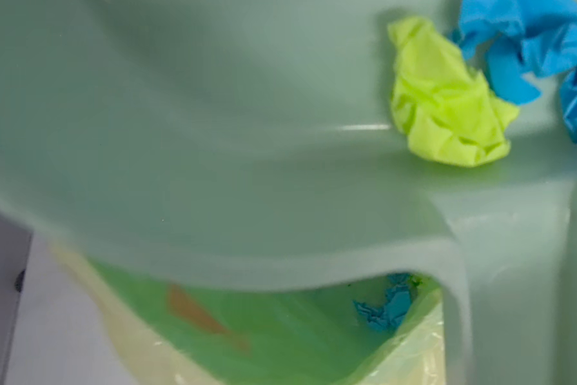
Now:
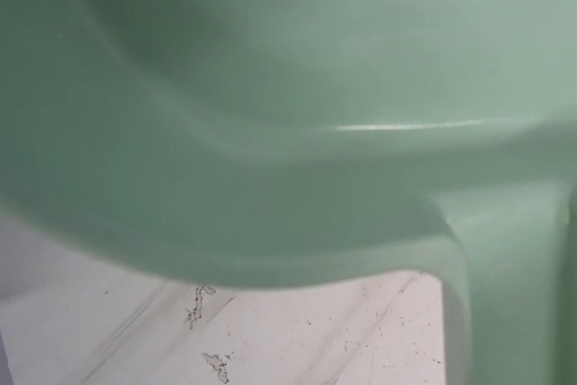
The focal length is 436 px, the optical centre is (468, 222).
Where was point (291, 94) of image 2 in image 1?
moved
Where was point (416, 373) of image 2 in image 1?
out of view
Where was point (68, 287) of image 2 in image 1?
out of view
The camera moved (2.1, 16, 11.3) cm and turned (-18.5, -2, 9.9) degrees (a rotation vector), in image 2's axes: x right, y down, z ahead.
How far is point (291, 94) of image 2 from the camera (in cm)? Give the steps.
Match in image 1: it moved, so can't triangulate
Estimated depth ~ 7.8 cm
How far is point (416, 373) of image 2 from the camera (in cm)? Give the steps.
Match in image 1: out of view, so can't triangulate
Estimated depth ~ 32.8 cm
